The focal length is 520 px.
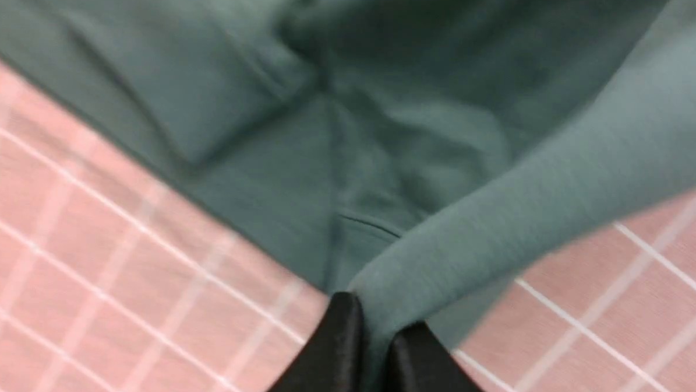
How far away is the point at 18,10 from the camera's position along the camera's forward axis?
0.795ft

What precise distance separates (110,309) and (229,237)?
0.267 feet

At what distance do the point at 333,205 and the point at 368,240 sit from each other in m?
0.02

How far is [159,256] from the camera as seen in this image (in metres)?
0.27

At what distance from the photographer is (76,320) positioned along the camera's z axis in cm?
28.8

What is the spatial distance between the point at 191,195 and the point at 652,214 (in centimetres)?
21.1

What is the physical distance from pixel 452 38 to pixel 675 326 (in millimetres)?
168

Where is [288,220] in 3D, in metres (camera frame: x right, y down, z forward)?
(-0.029, 0.012, 0.253)

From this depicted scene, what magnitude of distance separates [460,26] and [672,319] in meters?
0.17

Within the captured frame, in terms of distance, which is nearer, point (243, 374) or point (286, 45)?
point (286, 45)

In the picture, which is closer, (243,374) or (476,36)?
(476,36)

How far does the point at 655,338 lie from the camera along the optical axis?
245 mm

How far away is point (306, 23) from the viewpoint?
0.735ft

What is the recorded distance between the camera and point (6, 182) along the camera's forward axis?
270mm

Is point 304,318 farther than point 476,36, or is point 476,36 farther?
point 304,318

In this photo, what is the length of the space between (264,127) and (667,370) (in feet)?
0.73

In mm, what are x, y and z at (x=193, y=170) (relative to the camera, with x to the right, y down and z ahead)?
(-74, -12, 253)

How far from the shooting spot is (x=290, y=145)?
0.796 ft

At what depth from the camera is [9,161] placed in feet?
0.87

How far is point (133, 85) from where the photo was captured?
0.24m

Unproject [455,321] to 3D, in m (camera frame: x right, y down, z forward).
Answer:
(0.052, 0.060, 0.253)
